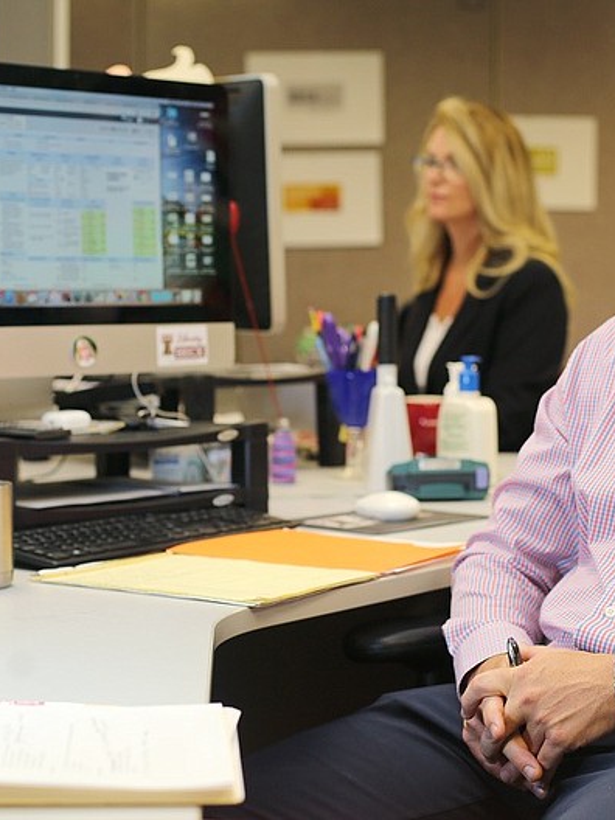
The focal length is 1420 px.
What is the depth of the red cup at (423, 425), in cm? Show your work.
Edge pixels: (424, 394), (424, 455)
Actual size ≈ 10.7 cm
Size in pixels = 455 - 394 = 61 px
Depth = focal length · actual size / size in pixels = 1420 · 10.7 / 61 = 249.1 cm
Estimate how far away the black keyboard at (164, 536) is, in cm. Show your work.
Edge pixels: (13, 559), (286, 520)
Actual size ≈ 34.2 cm
Size in pixels = √((286 - 13)² + (559 - 520)²) = 276 px
Depth = focal length · actual size / size in pixels = 1420 · 34.2 / 276 = 176.0 cm
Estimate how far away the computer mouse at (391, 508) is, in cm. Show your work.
Edge pixels: (354, 506), (421, 506)
Actual size ≈ 9.5 cm
Size in pixels = 421 - 354 = 67 px
Depth = focal length · actual size / size in pixels = 1420 · 9.5 / 67 = 201.3 cm
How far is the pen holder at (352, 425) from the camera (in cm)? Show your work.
Edge pixels: (350, 368), (350, 472)
Actual size ≈ 18.5 cm
Size in pixels = 472 - 368 = 104 px
Depth = focal length · actual size / size in pixels = 1420 · 18.5 / 104 = 252.6 cm
